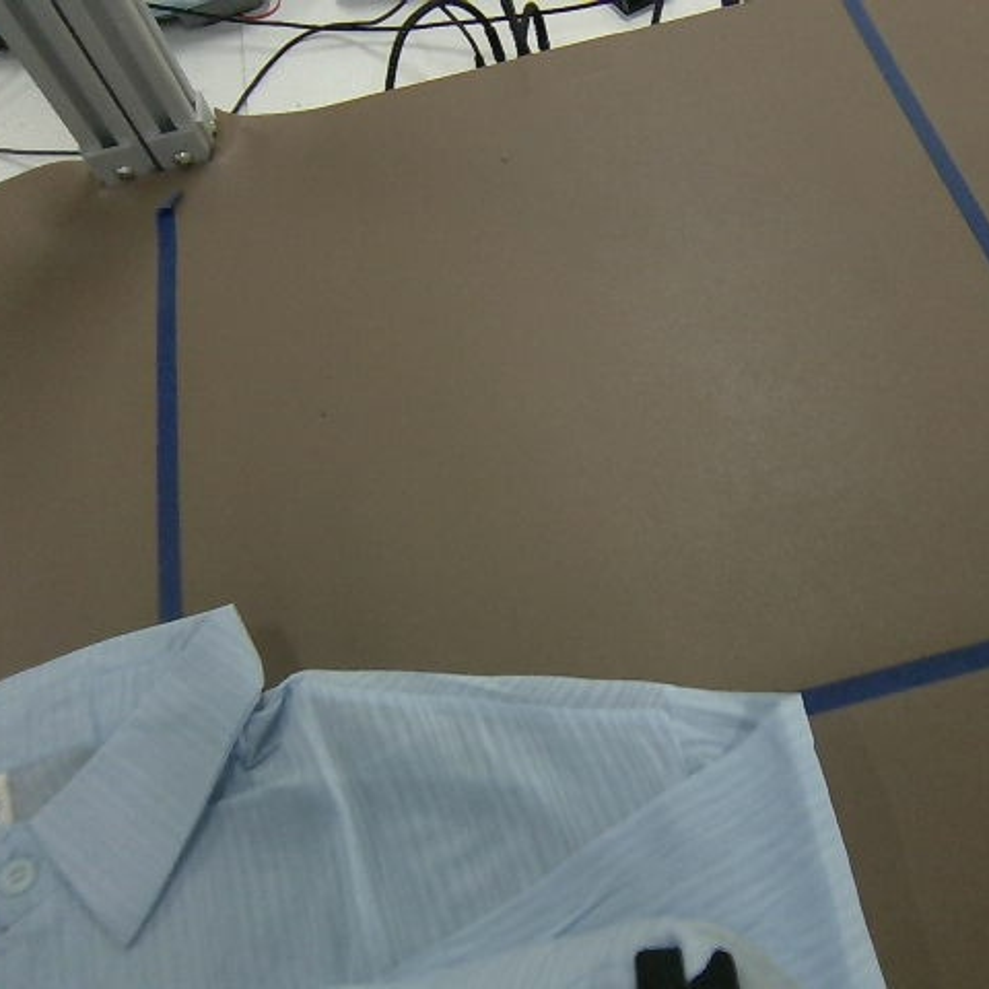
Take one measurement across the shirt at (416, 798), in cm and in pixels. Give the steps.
Actual size ≈ 30.7 cm
Edge pixels: (11, 798), (827, 798)
Size in the image = 827 − 11 = 816 px
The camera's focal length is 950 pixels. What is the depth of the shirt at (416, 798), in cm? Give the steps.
Depth = focal length × actual size ÷ size in the image = 950 × 30.7 ÷ 816 = 35.7 cm
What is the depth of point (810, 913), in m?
0.318
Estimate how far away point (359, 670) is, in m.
0.380
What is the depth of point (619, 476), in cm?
41.0
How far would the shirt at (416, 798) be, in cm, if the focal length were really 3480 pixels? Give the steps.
Depth = focal length × actual size ÷ size in the image = 3480 × 30.7 ÷ 816 = 130.9 cm
